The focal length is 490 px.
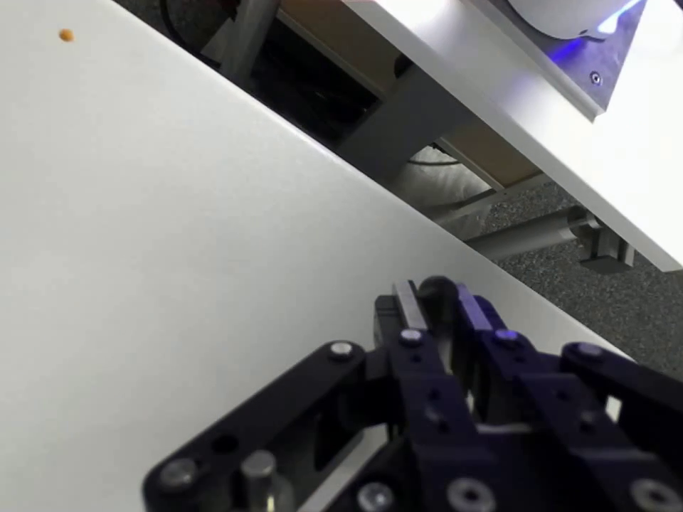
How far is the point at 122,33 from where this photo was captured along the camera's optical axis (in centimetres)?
17.7

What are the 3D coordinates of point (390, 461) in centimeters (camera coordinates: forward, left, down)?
(8.5, -0.8, 3.6)

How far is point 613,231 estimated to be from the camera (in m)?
0.55

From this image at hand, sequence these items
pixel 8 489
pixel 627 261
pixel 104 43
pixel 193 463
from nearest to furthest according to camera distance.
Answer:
pixel 193 463
pixel 8 489
pixel 104 43
pixel 627 261

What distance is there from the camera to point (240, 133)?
0.618ft

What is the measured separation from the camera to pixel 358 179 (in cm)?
20.6

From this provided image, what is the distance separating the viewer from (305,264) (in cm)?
19.0

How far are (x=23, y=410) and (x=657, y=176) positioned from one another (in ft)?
1.96

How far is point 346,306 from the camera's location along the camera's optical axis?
0.19 m

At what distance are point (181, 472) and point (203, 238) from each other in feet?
0.35

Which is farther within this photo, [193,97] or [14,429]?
[193,97]

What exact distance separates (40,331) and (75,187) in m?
0.05

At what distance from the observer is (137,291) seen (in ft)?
0.54

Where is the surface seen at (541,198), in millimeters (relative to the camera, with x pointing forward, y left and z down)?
(1297, -530, -152)

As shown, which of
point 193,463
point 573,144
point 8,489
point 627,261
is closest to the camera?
point 193,463

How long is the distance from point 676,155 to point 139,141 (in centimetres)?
59.0

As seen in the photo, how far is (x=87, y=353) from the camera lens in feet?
0.51

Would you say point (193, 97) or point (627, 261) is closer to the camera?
point (193, 97)

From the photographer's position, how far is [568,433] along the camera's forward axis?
8.5cm

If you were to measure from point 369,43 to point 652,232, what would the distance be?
445mm

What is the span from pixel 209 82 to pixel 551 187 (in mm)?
1310

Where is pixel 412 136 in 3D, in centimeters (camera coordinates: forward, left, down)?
(62.2, -9.0, -15.3)

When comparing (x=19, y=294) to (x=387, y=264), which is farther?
(x=387, y=264)
